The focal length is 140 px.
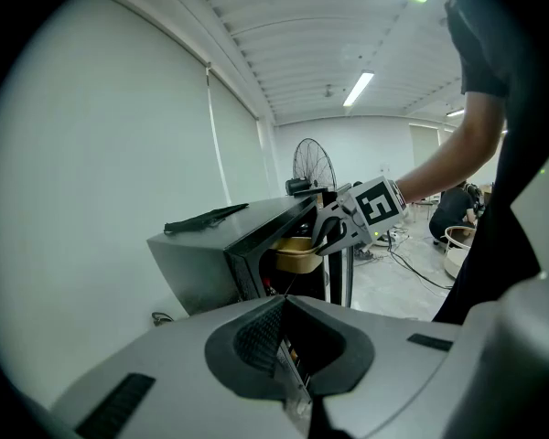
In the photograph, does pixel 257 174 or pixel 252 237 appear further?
pixel 257 174

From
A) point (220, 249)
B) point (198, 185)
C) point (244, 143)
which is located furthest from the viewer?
point (244, 143)

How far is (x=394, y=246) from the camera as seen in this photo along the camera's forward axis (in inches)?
62.59

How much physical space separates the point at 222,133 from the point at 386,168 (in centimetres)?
398.2

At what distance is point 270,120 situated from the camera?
3.022 meters

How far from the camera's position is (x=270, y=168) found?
9.769ft

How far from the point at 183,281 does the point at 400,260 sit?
210.8 cm

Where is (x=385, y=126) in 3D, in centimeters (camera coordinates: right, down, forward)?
(299.3, -261.8, 273.6)

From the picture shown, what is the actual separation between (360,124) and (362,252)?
138.40 inches

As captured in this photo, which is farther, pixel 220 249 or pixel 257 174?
pixel 257 174

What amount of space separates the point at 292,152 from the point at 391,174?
9.241 feet

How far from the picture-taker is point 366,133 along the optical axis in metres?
2.944

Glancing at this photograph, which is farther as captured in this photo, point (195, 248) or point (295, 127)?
point (295, 127)

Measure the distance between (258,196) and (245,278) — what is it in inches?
86.91

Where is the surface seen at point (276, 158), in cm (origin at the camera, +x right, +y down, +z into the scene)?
(4.6, -149.4, 324.2)

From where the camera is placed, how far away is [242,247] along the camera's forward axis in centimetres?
13.6

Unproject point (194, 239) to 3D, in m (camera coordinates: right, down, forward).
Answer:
(-0.111, 0.026, 0.176)

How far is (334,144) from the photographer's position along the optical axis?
3256 millimetres

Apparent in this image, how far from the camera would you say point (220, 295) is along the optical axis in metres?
0.155

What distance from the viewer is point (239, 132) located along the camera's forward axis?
178.8 centimetres

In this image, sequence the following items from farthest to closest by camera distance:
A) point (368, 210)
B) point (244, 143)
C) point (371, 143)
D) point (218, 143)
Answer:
1. point (371, 143)
2. point (244, 143)
3. point (218, 143)
4. point (368, 210)

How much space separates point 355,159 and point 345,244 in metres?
3.939

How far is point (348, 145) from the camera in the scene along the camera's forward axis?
3169 millimetres
